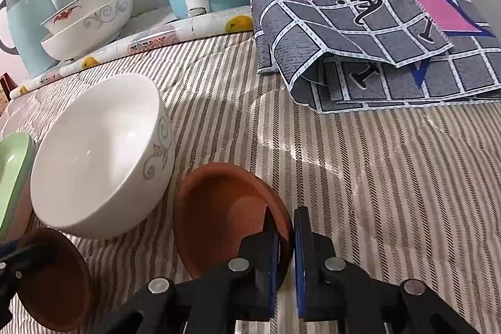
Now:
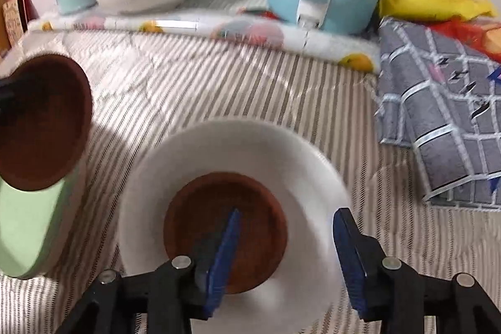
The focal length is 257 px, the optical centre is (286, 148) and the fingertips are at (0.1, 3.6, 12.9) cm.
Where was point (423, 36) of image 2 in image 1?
out of view
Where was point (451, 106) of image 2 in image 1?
[316, 12]
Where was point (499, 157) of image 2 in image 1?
[412, 45]
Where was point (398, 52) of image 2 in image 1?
out of view
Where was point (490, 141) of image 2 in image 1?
[393, 33]
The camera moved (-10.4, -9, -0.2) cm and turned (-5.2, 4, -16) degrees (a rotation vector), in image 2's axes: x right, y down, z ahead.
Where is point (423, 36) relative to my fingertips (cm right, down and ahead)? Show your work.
In image 1: out of view, so can't triangulate
Estimated depth ≈ 22.0 cm
Right of the camera ≈ 14.2 cm
Down from the camera ≈ -11.7 cm
Offset = (right, down, depth) - fingertips = (14.2, -11.7, 22.0) - (0.1, 3.6, 12.9) = (14.1, -15.3, 9.1) cm
Between the fingers? no
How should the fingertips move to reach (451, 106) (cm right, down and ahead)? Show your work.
In image 1: (316, 12)
Lens distortion: too large to triangulate
Estimated depth ≈ 19.4 cm
Right of the camera ≈ 14.8 cm
Down from the camera ≈ -3.8 cm
Offset = (right, down, depth) - fingertips = (14.8, -3.8, 19.4) - (0.1, 3.6, 12.9) = (14.7, -7.4, 6.5) cm
Between the fingers? no
